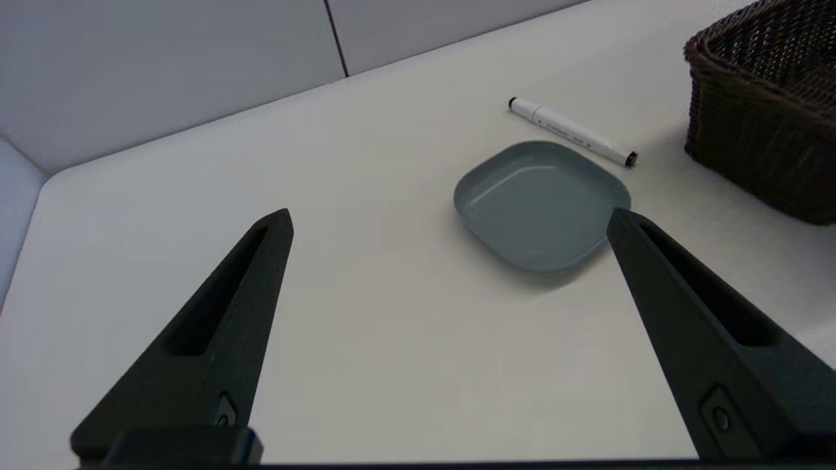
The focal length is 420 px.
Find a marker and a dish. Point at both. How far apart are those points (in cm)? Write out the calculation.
Marker: pixel (572, 132), depth ≈ 43.1 cm
Dish: pixel (542, 202), depth ≈ 38.6 cm
Offset in the image plane ≈ 8.8 cm
Depth offset = 43.1 - 38.6 = 4.5 cm
Distance = sqrt(offset in the image plane^2 + depth offset^2) = sqrt(8.8^2 + 4.5^2) = 9.9 cm
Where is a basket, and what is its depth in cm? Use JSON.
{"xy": [764, 111], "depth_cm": 30.4}
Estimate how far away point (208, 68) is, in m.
0.515
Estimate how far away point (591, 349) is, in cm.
30.0
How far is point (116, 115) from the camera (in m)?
0.516
